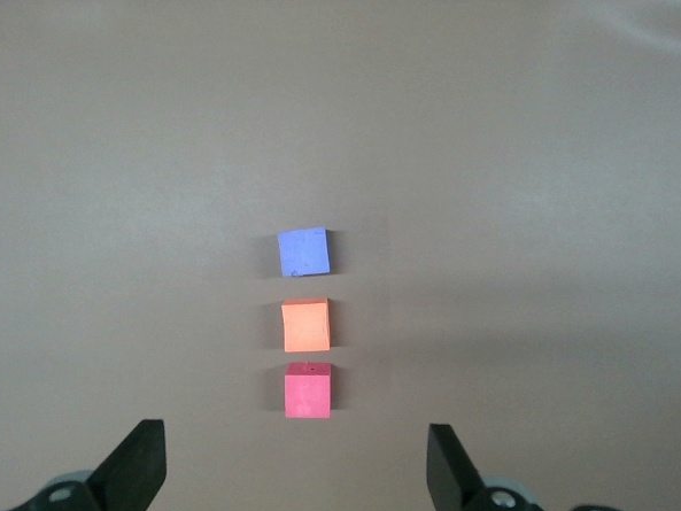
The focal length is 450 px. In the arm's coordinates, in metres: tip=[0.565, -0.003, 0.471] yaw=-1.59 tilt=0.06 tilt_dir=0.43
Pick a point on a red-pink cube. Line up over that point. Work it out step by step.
Red-pink cube: pixel (307, 379)
Where the gripper would land: (325, 315)
Offset right in the picture ~ -0.026 m
Offset up in the picture ~ -0.086 m
Picture right, in the arm's axes = (cos(yaw), sin(yaw)) = (cos(-1.59), sin(-1.59)) = (-0.019, -1.000)
Picture up, in the arm's axes = (-sin(yaw), cos(yaw)) = (1.000, -0.019)
Move = offset right * picture right + offset up * picture up = -0.026 * (-0.019, -1.000) + (-0.086) * (1.000, -0.019) = (-0.086, 0.028) m
New position = tip + move = (0.565, -0.003) + (-0.086, 0.028) = (0.479, 0.025) m
Distance to move = sqrt((-0.086)**2 + 0.028**2) = 0.090 m
Lined up before moving (within 0.02 m)? 0.090 >= 0.02, so no
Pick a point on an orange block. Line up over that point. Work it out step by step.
Orange block: pixel (304, 315)
Where the gripper would land: (325, 315)
Offset right in the picture ~ -0.028 m
Offset up in the picture ~ 0.000 m
Picture right, in the arm's axes = (cos(yaw), sin(yaw)) = (cos(-1.59), sin(-1.59)) = (-0.019, -1.000)
Picture up, in the arm's axes = (-sin(yaw), cos(yaw)) = (1.000, -0.019)
Move = offset right * picture right + offset up * picture up = -0.028 * (-0.019, -1.000) + 0.000 * (1.000, -0.019) = (0.001, 0.028) m
New position = tip + move = (0.565, -0.003) + (0.001, 0.028) = (0.566, 0.025) m
Distance to move = sqrt(0.001**2 + 0.028**2) = 0.028 m
Lined up before moving (within 0.02 m)? 0.028 >= 0.02, so no
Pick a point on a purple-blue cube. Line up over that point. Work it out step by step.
Purple-blue cube: pixel (304, 255)
Where the gripper would land: (325, 315)
Offset right in the picture ~ -0.026 m
Offset up in the picture ~ 0.080 m
Picture right, in the arm's axes = (cos(yaw), sin(yaw)) = (cos(-1.59), sin(-1.59)) = (-0.019, -1.000)
Picture up, in the arm's axes = (-sin(yaw), cos(yaw)) = (1.000, -0.019)
Move = offset right * picture right + offset up * picture up = -0.026 * (-0.019, -1.000) + 0.080 * (1.000, -0.019) = (0.080, 0.024) m
New position = tip + move = (0.565, -0.003) + (0.080, 0.024) = (0.645, 0.021) m
Distance to move = sqrt(0.080**2 + 0.024**2) = 0.084 m
Lined up before moving (within 0.02 m)? 0.084 >= 0.02, so no
